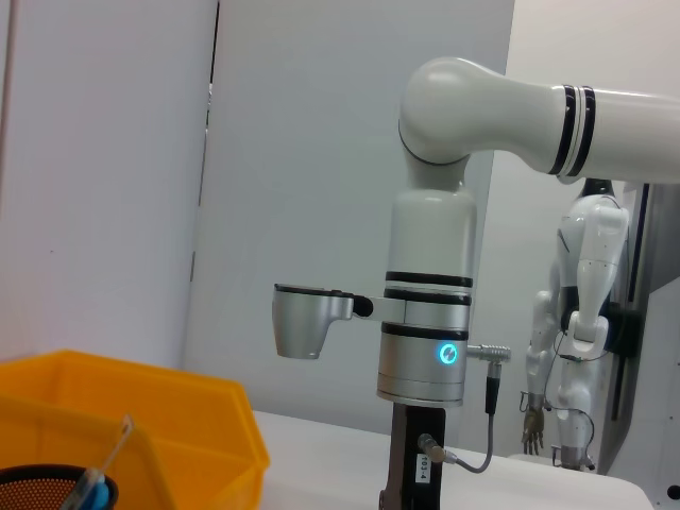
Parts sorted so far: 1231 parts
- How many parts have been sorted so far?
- 1231 parts
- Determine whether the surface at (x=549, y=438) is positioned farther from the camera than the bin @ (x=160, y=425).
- Yes
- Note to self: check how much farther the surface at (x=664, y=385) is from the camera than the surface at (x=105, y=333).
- 1.08 metres
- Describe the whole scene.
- A white and silver robot arm with black bands reaches in from the right and points down over a white surface, with a cable plugged in near its end. Yellow-orange plastic containers sit at the lower left, near a dark mesh object. In the background on the right is another white robotic figure with a hand hanging down, and plain pale panels fill the rest of the backdrop.
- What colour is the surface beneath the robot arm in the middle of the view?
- A plain white surface
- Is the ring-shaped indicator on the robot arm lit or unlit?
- The ring-shaped indicator is lit, glowing blue.
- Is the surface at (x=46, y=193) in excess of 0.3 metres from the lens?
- Yes
